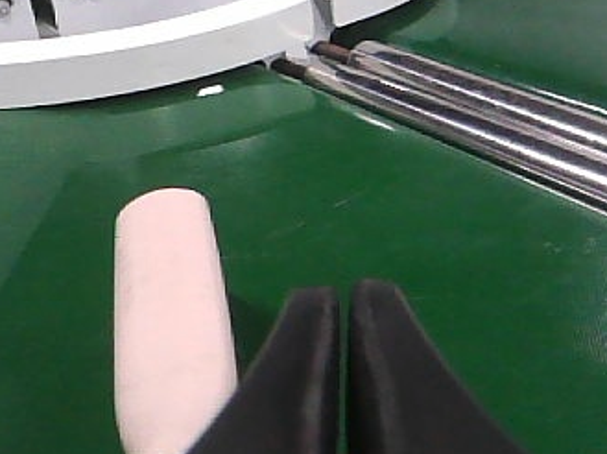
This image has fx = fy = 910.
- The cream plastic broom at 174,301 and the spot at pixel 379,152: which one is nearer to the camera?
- The cream plastic broom at 174,301.
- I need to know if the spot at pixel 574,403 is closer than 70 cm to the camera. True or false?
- True.
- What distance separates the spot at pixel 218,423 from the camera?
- ~9.3 cm.
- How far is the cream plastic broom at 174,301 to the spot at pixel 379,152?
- ~22.9 cm.
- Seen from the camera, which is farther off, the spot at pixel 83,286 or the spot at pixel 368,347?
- The spot at pixel 83,286.
